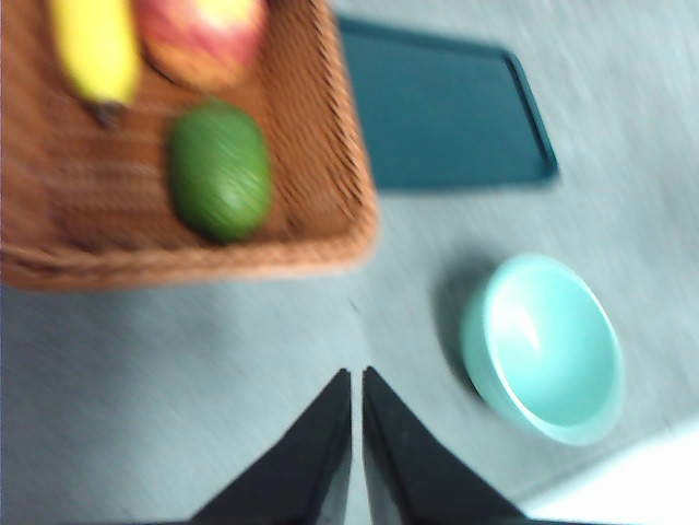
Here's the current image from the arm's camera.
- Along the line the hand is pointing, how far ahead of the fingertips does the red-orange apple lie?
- 19.6 centimeters
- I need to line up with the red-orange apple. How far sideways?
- left 8.5 centimeters
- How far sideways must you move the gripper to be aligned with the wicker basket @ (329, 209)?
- left 1.8 centimeters
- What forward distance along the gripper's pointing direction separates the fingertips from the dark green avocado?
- 15.1 centimeters
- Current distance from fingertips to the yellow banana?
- 23.5 centimeters
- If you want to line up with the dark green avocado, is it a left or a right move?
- left
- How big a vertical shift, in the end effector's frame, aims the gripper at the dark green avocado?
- up 2.7 centimeters
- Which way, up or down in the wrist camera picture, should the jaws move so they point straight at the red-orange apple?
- up
